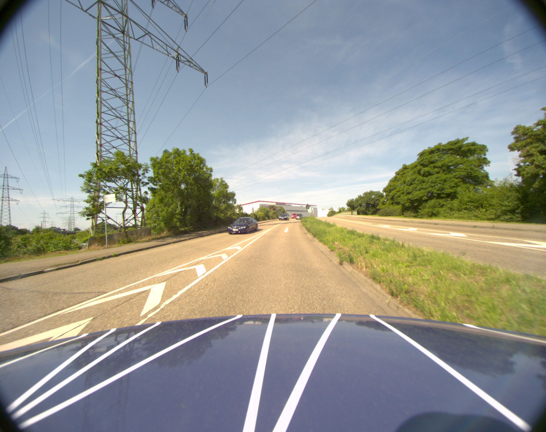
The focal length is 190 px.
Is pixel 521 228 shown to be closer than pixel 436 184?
Yes

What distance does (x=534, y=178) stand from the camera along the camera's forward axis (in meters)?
12.2

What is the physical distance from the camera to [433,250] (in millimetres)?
6674

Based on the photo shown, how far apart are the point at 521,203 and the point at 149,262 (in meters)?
24.7

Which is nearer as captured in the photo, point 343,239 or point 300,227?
point 343,239

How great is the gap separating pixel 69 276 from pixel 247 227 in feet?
37.2

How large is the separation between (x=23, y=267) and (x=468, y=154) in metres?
39.9

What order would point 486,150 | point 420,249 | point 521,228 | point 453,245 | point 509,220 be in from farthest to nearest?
point 486,150
point 509,220
point 521,228
point 453,245
point 420,249

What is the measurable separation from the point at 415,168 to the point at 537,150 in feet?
54.5

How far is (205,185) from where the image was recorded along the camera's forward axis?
19.4 m

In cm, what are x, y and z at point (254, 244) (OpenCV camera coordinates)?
(-119, 159, 1150)

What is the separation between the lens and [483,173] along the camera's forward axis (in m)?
22.9

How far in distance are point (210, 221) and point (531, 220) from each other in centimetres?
2756

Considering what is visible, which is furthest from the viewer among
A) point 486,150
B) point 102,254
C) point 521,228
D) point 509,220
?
point 486,150

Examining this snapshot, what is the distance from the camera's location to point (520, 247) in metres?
6.89

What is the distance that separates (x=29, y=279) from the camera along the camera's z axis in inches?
251

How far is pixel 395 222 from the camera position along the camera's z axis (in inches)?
795

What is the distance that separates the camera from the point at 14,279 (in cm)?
626

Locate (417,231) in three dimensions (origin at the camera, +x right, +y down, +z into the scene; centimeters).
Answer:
(894, 84, 1195)

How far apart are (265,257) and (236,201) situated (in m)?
27.0

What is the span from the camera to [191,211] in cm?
2013

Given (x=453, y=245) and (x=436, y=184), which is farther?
(x=436, y=184)

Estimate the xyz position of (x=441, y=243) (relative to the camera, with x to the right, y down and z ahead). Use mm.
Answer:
(6911, 1050, 7919)
